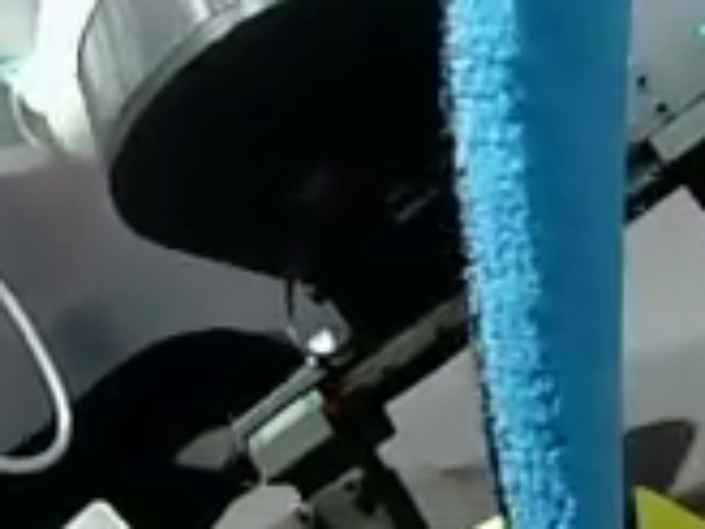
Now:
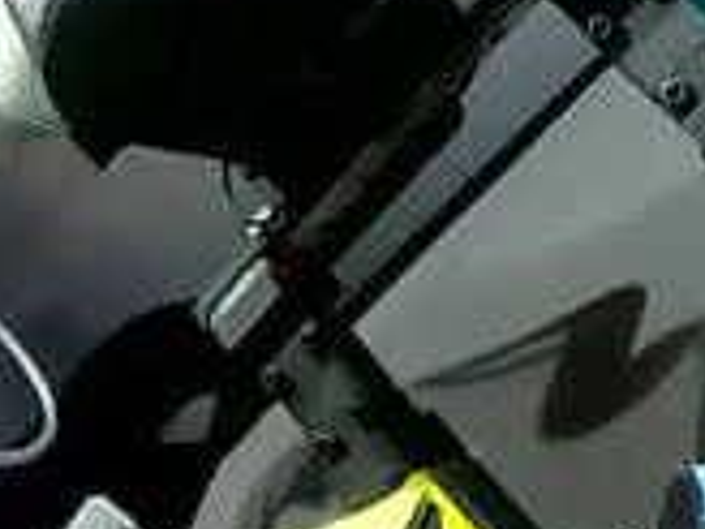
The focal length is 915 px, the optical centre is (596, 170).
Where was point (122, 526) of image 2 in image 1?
out of view
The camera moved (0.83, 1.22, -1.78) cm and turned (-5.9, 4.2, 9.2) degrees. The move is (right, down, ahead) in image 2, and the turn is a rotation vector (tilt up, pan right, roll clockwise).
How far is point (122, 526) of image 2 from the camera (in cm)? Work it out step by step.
In image 1: out of view, so can't triangulate
Estimated depth ≈ 193.9 cm
